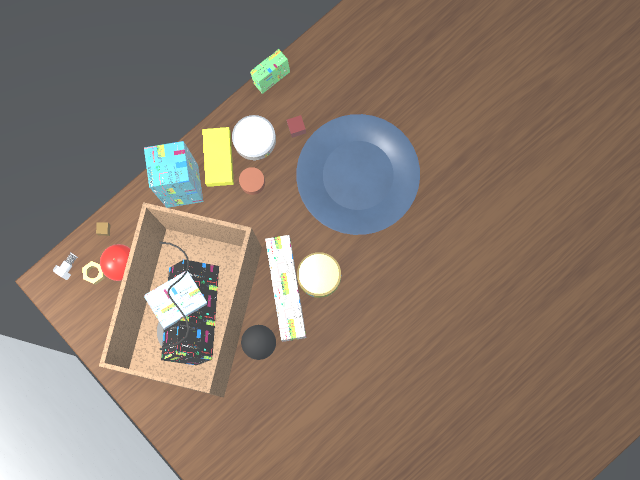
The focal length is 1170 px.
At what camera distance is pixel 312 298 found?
227.4 centimetres

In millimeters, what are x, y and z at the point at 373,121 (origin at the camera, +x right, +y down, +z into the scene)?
(106, -234, 2315)

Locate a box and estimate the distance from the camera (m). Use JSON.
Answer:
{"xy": [181, 296], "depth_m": 2.135}

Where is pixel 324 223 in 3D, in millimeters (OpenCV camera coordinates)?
(9, -32, 2283)

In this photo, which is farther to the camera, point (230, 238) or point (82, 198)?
point (82, 198)

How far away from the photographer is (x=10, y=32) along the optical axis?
338.8cm

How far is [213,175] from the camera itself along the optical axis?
229.1 centimetres

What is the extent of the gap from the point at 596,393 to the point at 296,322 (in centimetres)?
58.6

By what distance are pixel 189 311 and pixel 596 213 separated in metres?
0.811

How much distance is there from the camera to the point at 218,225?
6.872ft

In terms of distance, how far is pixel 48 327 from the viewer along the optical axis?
127.54 inches

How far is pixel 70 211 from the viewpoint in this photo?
329.2 cm

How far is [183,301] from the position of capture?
2.134 meters

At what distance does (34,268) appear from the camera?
2.304 m

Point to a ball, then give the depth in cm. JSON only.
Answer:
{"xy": [258, 342], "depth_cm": 219.7}

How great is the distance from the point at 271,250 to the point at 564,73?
68.3cm

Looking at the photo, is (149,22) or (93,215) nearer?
(93,215)

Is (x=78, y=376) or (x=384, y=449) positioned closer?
(x=384, y=449)

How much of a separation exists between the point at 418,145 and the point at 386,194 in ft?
0.389
